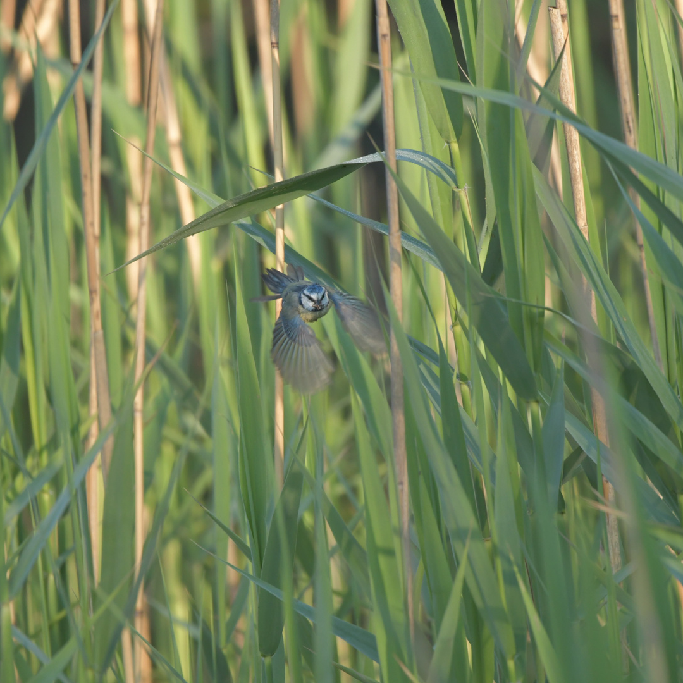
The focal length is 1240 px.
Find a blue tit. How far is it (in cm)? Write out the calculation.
Position in the image: (303, 339)
Edges: (279, 270), (333, 370)
Apparent size = sqrt((333 - 279)^2 + (370 - 270)^2) = 114 px
Real size ≈ 7.2 cm
Distance = focal length * real size / apparent size = 1240 * 7.2 / 114 = 78.3 cm
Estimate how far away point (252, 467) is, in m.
0.745
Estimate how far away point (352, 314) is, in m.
0.793
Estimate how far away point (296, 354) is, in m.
0.775
